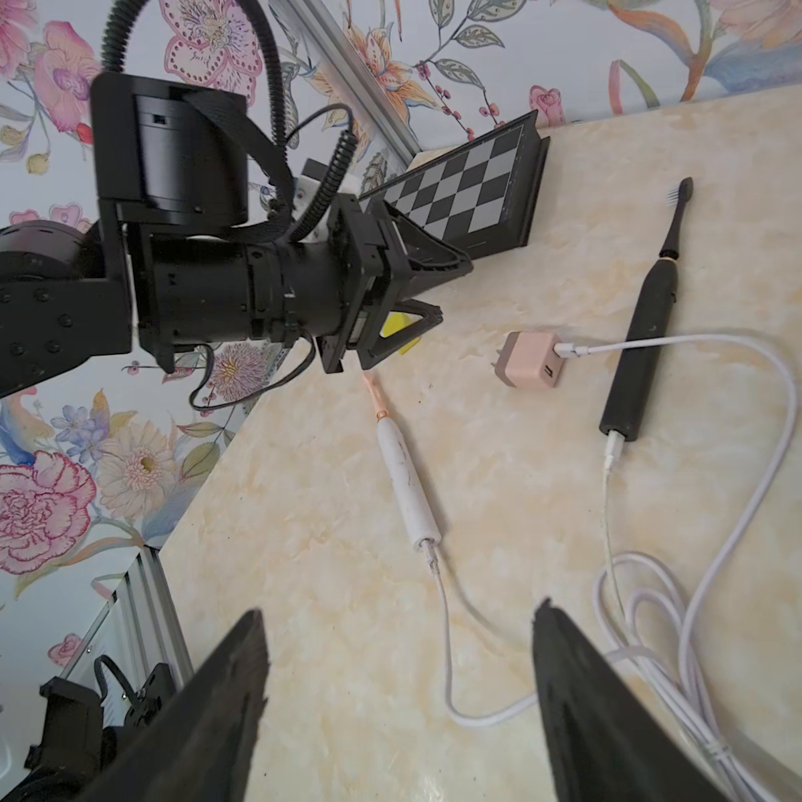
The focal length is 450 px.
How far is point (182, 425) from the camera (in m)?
0.682
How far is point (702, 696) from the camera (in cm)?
22.8
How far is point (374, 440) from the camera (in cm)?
47.6
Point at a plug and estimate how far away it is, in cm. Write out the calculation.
Pixel: (530, 363)
Endpoints: (497, 360), (563, 360)
Span in the image = 563 - 497 = 66 px
Physical span ≈ 5.2 cm
Distance from the camera = focal length * physical span / span in the image = 450 * 5.2 / 66 = 35.5 cm
